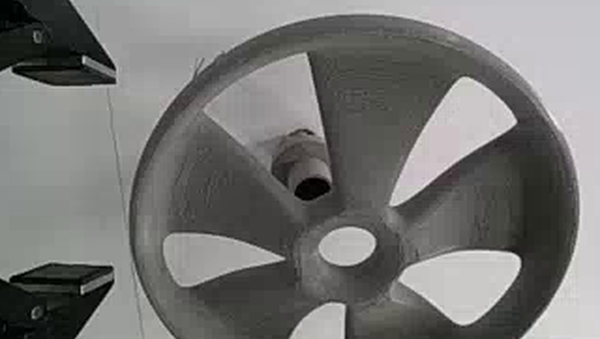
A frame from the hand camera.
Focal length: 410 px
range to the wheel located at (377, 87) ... 23 cm
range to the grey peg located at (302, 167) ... 33 cm
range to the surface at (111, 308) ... 49 cm
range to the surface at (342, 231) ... 48 cm
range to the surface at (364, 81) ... 23 cm
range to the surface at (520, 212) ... 27 cm
